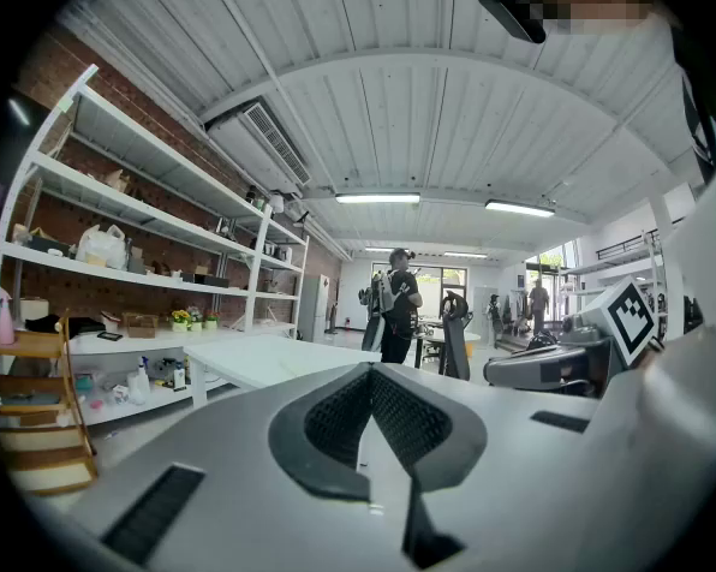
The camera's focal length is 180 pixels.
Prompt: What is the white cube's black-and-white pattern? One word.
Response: Marker

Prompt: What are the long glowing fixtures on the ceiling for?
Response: Lighting the room

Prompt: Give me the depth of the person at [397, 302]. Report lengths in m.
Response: 1.78 metres.

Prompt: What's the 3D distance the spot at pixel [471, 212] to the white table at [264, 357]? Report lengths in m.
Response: 3.82 metres.

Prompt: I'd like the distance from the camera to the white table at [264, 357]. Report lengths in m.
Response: 0.76 metres.

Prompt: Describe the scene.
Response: A fisheye view shows a bright workshop-like room with a white ribbed ceiling and a brick wall on the left lined with white shelves of assorted items. A person in dark clothing stands near the middle wearing gear on their back, with another person farther back on the right. A grey gripper with dark textured jaws fills the foreground.

